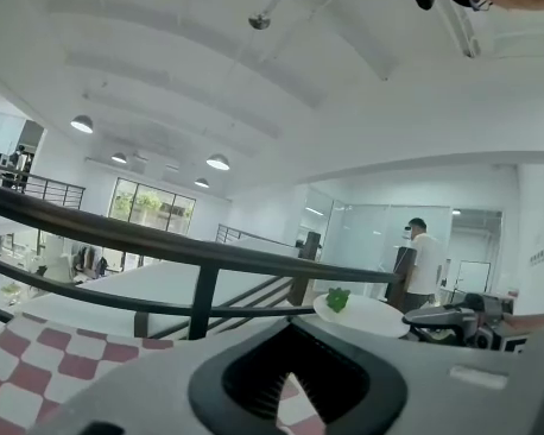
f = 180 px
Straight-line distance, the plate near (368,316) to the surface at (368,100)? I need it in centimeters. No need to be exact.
approx 307 centimeters
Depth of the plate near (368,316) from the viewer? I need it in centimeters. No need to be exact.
Maybe 24 centimeters.
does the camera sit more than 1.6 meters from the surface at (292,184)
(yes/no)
Yes
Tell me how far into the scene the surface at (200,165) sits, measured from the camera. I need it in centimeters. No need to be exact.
It's 602 centimeters away.
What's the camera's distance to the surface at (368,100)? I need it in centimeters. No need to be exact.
Roughly 225 centimeters.
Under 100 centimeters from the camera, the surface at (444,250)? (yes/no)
No
